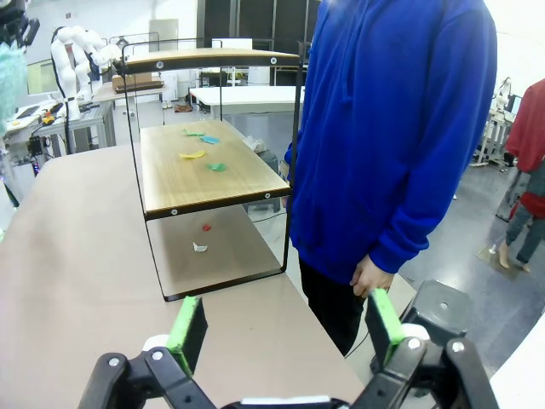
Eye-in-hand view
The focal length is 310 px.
**Question:** From this vantage point, how far off is the surface at <376, 213>?
[1] 27.1 centimetres
[2] 53.1 centimetres
[3] 104.0 centimetres
**Answer:** 2

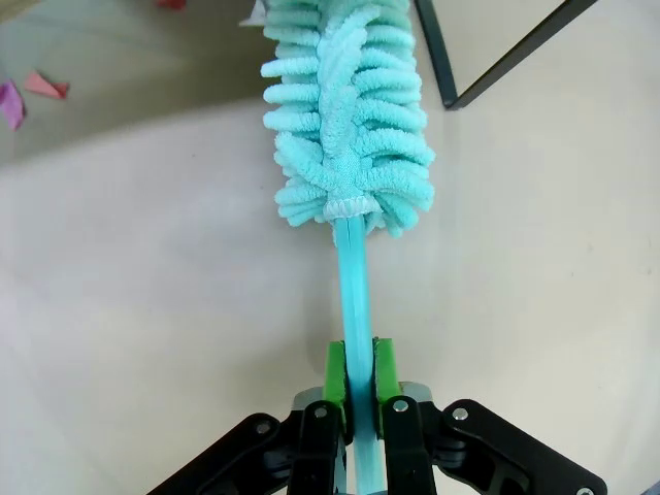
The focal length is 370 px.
**Question:** From this vantage point, how far off is the shelf leg at <502, 66>?
[1] 14.4 centimetres
[2] 6.8 centimetres
**Answer:** 1

